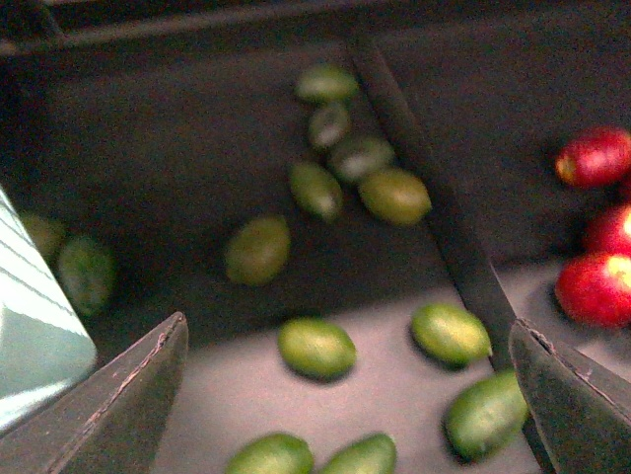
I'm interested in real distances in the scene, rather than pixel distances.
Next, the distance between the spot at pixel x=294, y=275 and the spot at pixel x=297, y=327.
around 82 millimetres
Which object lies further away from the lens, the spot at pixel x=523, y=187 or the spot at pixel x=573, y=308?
the spot at pixel x=523, y=187
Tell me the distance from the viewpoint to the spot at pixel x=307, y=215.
around 516 millimetres
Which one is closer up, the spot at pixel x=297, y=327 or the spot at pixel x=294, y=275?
the spot at pixel x=297, y=327
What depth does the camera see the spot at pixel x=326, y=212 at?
around 484 millimetres
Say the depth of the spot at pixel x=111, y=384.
around 72 millimetres
